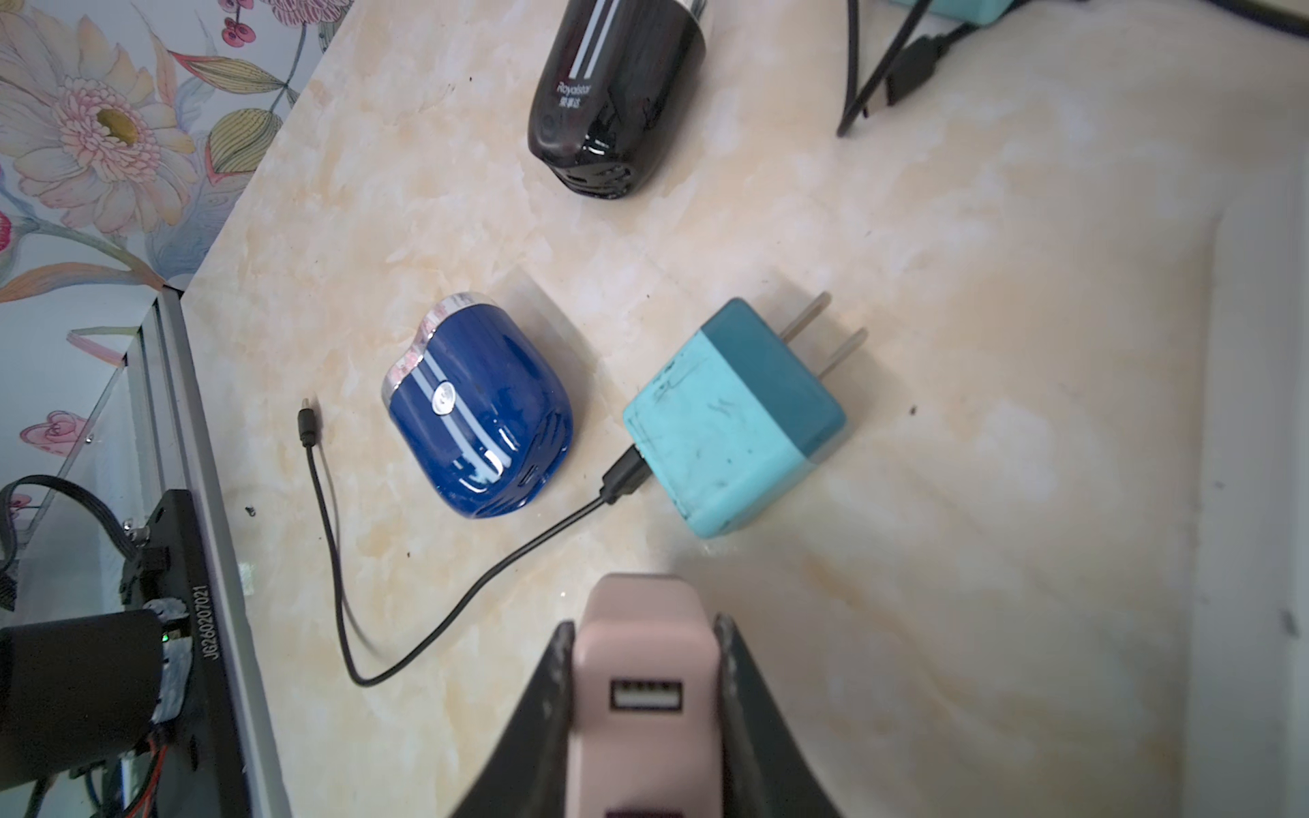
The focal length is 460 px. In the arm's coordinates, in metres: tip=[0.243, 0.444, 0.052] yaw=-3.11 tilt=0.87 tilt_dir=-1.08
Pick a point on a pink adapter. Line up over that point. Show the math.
Pink adapter: pixel (641, 680)
Spot straight below the gripper: (642, 653)
Gap right in the image ≈ 0.010 m
Gap up in the image ≈ 0.001 m
Image right, in the arm's axes = (cos(yaw), sin(yaw)) = (cos(-3.11), sin(-3.11)) = (-1.000, -0.032)
Image up, in the arm's axes = (-sin(yaw), cos(yaw)) = (0.032, -1.000)
Move = gap right × image right + gap up × image up = 0.010 × (-1.000, -0.032) + 0.001 × (0.032, -1.000) = (-0.010, -0.001) m
Target = tip + move = (0.243, 0.444) + (-0.010, -0.001) = (0.233, 0.443) m
Length of the move = √((-0.010)² + (-0.001)²) = 0.010 m
Lined up already (within 0.02 m)? 0.010 < 0.02, so yes
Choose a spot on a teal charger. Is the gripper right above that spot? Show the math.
Teal charger: pixel (738, 417)
Spot straight below the gripper: (642, 653)
Gap right in the image ≈ 0.021 m
Gap up in the image ≈ 0.047 m
Image right, in the arm's axes = (cos(yaw), sin(yaw)) = (cos(-3.11), sin(-3.11)) = (-1.000, -0.032)
Image up, in the arm's axes = (-sin(yaw), cos(yaw)) = (0.032, -1.000)
Move = gap right × image right + gap up × image up = 0.021 × (-1.000, -0.032) + 0.047 × (0.032, -1.000) = (-0.019, -0.048) m
Target = tip + move = (0.243, 0.444) + (-0.019, -0.048) = (0.224, 0.396) m
Length of the move = √((-0.019)² + (-0.048)²) = 0.052 m
Lined up (within 0.02 m)? 0.052 ≥ 0.02, so no
